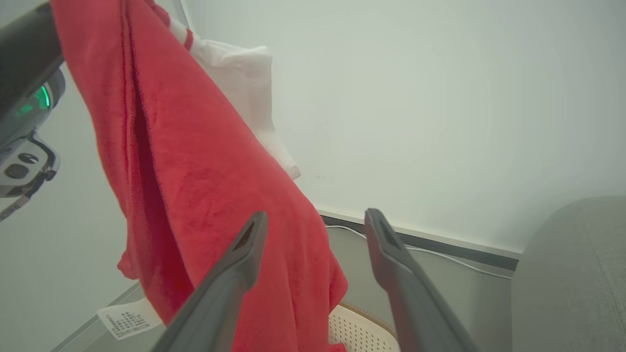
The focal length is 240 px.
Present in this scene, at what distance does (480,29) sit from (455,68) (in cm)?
7.4

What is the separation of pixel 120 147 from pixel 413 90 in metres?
0.553

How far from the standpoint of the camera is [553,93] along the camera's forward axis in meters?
0.402

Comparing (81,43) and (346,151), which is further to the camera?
(346,151)

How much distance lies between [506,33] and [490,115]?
14.8 cm

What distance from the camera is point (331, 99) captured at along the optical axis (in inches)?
25.81

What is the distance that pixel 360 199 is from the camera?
779 millimetres

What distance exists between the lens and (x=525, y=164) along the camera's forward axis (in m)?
0.483

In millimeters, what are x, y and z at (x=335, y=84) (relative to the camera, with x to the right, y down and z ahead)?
(64, -235, 626)

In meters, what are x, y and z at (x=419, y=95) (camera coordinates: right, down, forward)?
(0.239, -0.177, 0.529)

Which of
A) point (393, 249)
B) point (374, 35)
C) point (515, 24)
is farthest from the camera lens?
point (374, 35)

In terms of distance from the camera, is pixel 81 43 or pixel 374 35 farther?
pixel 374 35

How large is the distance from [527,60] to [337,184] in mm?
542

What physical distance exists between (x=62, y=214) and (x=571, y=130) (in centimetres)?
111.4

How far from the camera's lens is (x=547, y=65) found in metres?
0.389

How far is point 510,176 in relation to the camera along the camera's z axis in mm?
509

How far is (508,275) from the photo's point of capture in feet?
1.971

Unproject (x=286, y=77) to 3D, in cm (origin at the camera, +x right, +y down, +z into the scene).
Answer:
(-7.0, -28.3, 69.8)

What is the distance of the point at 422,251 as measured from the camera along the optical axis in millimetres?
721

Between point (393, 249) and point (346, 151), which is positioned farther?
point (346, 151)

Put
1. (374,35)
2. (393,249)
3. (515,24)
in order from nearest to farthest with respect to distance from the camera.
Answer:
(393,249), (515,24), (374,35)

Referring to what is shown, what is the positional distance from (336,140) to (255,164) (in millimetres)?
596

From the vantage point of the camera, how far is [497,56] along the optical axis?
0.423 m
